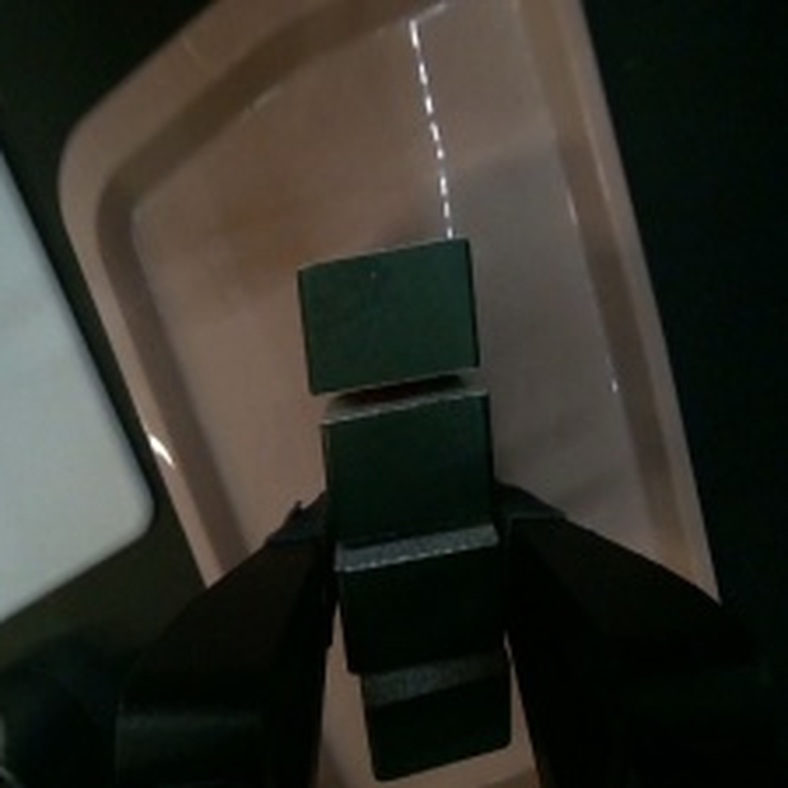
Query: Which is at a greater distance from the camera, the pink tray at (x=548, y=285) or the dark green sushi roll at (x=397, y=323)?
Result: The pink tray
Query: What would a ruler say the dark green sushi roll at (x=397, y=323) is, lengthwise (centimeters)? Round it.
Result: 3 centimetres
